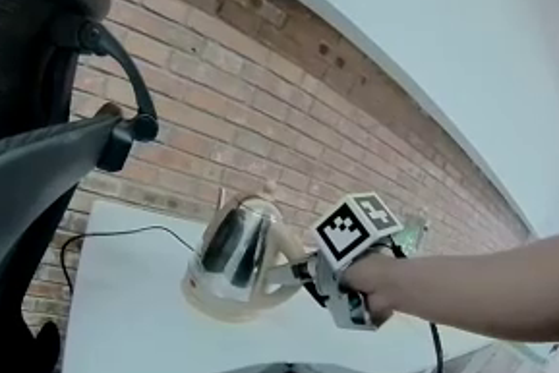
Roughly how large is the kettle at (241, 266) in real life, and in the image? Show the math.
Actual size ≈ 17.6 cm
Opposite edges: (211, 221), (268, 308)
Size in the image = sqrt((268 - 211)^2 + (308 - 221)^2) = 104 px
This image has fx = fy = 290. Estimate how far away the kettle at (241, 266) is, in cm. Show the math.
Depth = focal length * actual size / size in the image = 290 * 17.6 / 104 = 49.1 cm
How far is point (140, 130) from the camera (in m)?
0.24
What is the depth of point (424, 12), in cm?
78.1
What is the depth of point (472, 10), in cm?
87.8
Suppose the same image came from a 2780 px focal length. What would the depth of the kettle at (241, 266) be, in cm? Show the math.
Depth = focal length * actual size / size in the image = 2780 * 17.6 / 104 = 470.5 cm
